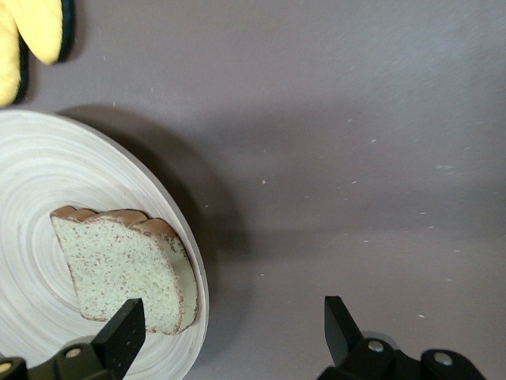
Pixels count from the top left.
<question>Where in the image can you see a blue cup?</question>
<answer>I can't see the blue cup here.</answer>
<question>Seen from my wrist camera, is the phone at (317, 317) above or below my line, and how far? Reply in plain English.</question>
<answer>I can't find the phone in this picture.</answer>
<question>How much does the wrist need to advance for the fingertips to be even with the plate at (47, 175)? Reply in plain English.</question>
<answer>0.130 meters forward.</answer>
